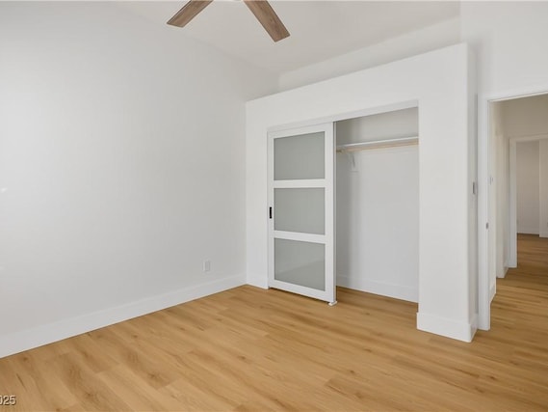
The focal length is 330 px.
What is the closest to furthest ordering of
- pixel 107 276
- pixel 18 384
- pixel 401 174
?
pixel 18 384
pixel 107 276
pixel 401 174

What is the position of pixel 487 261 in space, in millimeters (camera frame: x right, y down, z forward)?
(1972, 515, 3049)

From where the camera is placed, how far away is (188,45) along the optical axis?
3.78m

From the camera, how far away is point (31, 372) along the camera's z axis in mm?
2280

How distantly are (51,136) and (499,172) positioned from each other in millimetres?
5360

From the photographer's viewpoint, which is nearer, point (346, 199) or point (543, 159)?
point (346, 199)

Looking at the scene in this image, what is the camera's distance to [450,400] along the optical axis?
1959mm

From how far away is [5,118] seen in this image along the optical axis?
8.29 ft

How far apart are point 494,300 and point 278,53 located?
155 inches

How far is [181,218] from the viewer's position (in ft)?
12.3

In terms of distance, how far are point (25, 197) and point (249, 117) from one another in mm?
2740

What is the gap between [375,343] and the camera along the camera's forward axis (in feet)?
8.93

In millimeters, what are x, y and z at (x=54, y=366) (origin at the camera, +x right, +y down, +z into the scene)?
(-1606, 1168, 2371)

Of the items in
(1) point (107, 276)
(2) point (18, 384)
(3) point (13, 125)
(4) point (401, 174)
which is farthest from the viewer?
(4) point (401, 174)

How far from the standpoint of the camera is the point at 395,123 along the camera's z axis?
3.84 meters

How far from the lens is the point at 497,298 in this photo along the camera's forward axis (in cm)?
380

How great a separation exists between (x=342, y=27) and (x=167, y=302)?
3592 mm

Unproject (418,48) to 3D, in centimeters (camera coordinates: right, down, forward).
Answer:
(162, -176, 369)

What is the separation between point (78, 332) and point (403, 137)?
3.85 meters

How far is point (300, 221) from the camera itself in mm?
4024

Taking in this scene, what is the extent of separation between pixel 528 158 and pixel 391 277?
7810 mm

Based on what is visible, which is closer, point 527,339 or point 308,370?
point 308,370
